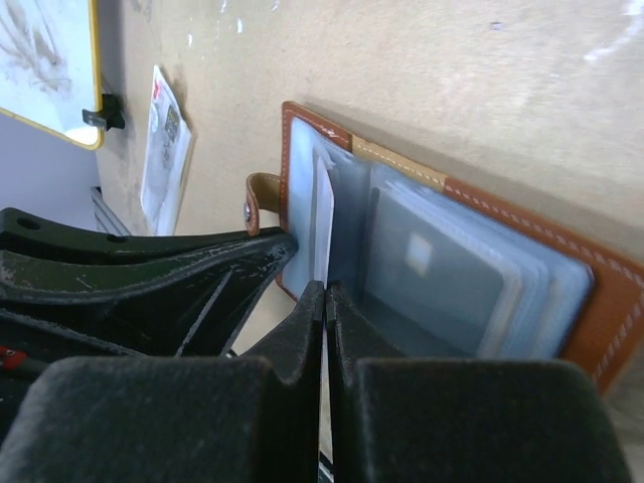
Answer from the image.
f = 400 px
The picture puts the spot at (442, 86) at a depth of 5.0 inches.
Looking at the spot at (470, 296) and the spot at (162, 126), what sits nearer the lens is the spot at (470, 296).
The spot at (53, 31) lies at a distance from the spot at (628, 365) of about 19.8 inches.
The spot at (4, 281) appears at a camera distance of 4.8 inches.
From the viewpoint of this photo, the spot at (628, 365) is 3.8 inches away.
The 3D distance between the spot at (162, 126) and the spot at (442, 86) comes to 10.4 inches.
From where the picture was taken, the spot at (460, 48) is about 4.7 inches away.
From the lens, the spot at (53, 31) is about 14.9 inches away.
